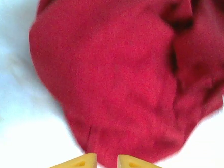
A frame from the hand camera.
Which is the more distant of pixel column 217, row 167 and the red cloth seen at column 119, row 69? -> pixel column 217, row 167
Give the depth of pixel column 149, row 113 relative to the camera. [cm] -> approx. 19.2cm
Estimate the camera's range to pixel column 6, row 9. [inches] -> approx. 7.3in
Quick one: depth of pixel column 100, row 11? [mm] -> approx. 150mm
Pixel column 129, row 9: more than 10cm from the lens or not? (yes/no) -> yes
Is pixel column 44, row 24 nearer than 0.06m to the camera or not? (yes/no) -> no
